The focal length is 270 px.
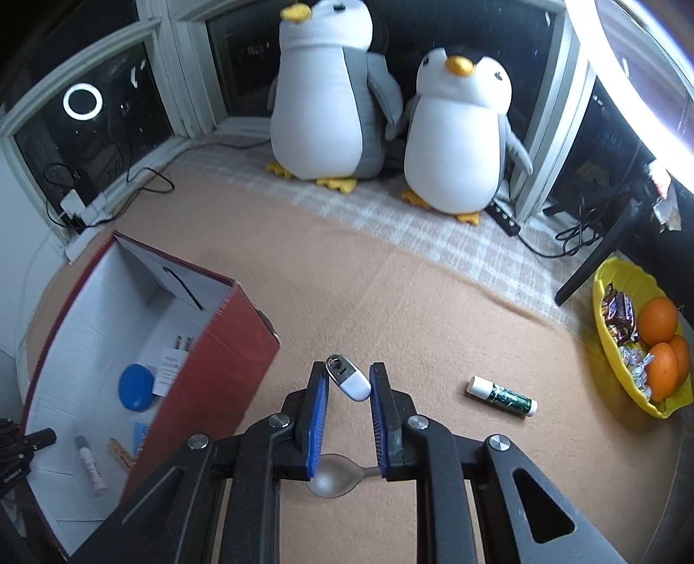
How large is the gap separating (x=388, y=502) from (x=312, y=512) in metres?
0.060

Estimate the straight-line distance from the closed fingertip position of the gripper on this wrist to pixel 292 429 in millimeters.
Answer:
56

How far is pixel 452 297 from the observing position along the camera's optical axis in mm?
255

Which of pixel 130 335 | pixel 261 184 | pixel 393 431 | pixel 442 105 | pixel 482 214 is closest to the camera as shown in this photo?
pixel 393 431

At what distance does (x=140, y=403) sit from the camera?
190mm

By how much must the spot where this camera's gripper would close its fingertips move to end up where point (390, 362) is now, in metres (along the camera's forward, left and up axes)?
(0.096, -0.035, -0.015)

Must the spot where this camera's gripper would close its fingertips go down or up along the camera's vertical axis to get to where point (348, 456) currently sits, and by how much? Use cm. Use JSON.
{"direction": "down", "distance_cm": 8.5}

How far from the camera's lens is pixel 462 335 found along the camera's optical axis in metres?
0.234

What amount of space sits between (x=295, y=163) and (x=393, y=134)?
0.138 meters

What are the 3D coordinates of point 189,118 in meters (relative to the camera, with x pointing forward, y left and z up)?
(0.456, 0.388, 0.450)

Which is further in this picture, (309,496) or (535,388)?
(535,388)

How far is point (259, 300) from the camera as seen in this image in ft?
0.854

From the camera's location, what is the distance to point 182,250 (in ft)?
0.993

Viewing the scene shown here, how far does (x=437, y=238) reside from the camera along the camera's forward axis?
0.298 m

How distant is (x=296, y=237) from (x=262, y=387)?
17.3cm

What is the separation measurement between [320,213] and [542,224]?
32.3 cm

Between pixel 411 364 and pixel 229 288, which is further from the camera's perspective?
pixel 411 364

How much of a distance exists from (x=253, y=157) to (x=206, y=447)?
48.2 cm

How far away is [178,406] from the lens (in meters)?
0.119

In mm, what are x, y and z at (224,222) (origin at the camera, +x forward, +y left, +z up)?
(324, 167, 107)

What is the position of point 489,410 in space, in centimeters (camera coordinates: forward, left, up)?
(19.8, -12.4, -9.4)

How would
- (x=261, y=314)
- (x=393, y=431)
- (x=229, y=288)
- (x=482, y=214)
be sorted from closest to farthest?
(x=393, y=431), (x=229, y=288), (x=261, y=314), (x=482, y=214)

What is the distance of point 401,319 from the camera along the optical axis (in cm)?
24.5

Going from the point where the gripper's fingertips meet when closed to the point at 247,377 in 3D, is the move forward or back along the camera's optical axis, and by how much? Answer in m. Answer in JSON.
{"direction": "forward", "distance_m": 0.060}

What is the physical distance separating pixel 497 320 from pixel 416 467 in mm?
220

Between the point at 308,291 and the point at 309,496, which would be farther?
the point at 308,291

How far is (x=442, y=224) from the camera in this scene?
30.9 centimetres
